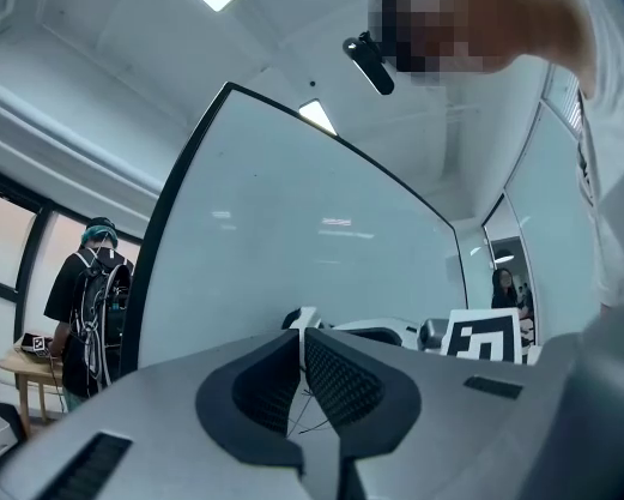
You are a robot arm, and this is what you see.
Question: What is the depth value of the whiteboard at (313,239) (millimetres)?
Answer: 304mm

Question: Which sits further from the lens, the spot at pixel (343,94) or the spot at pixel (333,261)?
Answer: the spot at pixel (343,94)

